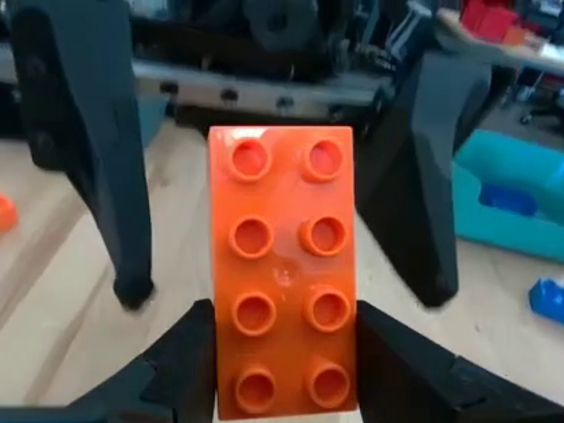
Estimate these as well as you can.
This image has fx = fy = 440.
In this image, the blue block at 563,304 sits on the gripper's right.
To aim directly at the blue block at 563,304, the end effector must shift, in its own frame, down.
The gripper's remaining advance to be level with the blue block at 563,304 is 25.5 cm.
